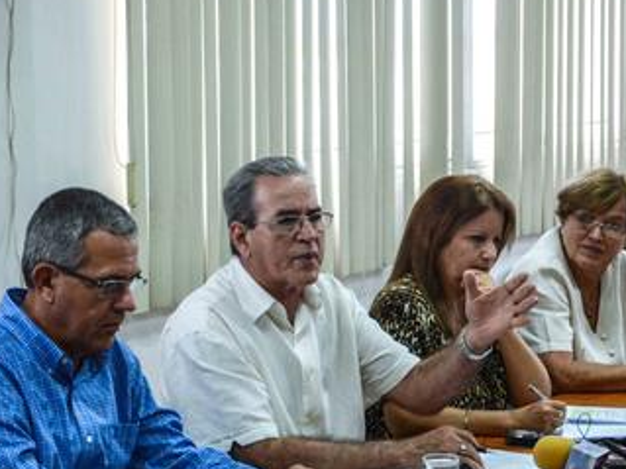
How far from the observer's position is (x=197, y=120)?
3.81 m

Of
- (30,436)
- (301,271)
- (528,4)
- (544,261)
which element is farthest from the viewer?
(528,4)

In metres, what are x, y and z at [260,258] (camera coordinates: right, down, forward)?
(-0.11, 0.05, 2.86)

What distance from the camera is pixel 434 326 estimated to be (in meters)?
3.31

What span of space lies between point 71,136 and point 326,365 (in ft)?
3.02

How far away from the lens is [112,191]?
11.8 feet

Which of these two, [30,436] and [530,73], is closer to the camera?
[30,436]

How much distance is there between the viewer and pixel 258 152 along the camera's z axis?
13.3 ft

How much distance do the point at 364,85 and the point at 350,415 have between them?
165 centimetres

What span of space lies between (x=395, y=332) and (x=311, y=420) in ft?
1.42

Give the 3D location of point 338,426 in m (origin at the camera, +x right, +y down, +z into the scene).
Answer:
(0.05, 0.41, 3.04)

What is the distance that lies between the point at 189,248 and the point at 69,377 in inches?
59.8

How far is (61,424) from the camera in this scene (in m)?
2.31

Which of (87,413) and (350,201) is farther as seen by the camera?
(350,201)

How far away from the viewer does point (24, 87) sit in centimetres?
330

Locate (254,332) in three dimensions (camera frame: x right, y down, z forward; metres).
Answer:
(-0.12, 0.20, 2.84)

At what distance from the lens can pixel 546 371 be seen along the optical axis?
352cm

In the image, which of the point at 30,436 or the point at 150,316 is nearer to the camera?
the point at 30,436

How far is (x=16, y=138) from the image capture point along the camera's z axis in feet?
10.8

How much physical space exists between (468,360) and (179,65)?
4.01ft

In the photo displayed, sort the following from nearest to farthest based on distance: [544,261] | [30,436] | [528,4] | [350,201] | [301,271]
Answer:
[30,436] → [301,271] → [544,261] → [350,201] → [528,4]

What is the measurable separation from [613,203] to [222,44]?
1.14 m

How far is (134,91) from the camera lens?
3.61 meters
